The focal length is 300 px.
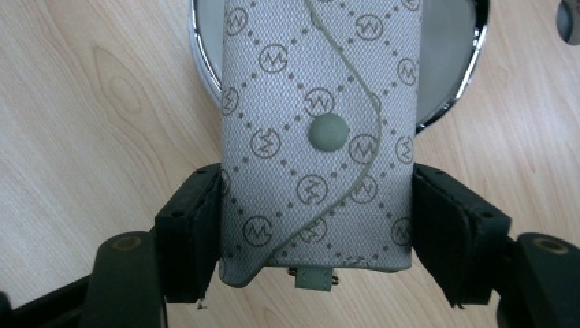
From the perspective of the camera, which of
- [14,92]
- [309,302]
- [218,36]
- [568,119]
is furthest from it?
[568,119]

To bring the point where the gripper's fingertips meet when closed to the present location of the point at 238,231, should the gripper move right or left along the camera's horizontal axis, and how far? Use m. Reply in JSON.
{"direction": "left", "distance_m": 0.022}

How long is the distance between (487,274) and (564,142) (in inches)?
12.74

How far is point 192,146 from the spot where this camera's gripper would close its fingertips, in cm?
11.7

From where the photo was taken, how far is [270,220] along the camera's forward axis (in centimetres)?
7.3

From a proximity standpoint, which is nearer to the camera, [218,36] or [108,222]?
[218,36]

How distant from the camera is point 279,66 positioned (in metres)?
0.07

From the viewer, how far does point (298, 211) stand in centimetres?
7.3

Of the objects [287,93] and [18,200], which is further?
[18,200]

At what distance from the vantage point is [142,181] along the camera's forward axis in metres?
0.20

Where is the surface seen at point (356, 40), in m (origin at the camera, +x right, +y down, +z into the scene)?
(0.017, -0.031, 0.075)

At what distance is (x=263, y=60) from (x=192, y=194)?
0.04 meters

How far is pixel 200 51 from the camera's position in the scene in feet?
0.43

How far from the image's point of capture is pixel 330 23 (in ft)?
0.24

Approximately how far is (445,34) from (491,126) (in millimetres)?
172

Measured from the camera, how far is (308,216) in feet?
0.24

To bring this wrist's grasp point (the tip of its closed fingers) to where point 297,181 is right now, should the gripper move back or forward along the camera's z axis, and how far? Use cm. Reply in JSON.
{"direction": "back", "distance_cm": 4.0}

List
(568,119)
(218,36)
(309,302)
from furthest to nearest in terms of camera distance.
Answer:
(568,119), (309,302), (218,36)

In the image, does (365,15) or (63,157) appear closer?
(365,15)

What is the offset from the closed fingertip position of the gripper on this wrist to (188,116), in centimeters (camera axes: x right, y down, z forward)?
(-7.7, -3.8, 8.6)

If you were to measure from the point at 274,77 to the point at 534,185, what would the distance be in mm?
327

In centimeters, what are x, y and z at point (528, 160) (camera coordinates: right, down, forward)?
(22.9, -0.3, 28.3)

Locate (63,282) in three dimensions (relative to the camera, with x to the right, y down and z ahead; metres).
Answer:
(-0.144, 0.076, 0.189)

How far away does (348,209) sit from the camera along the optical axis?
0.07 meters

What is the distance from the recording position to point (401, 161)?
0.08 metres
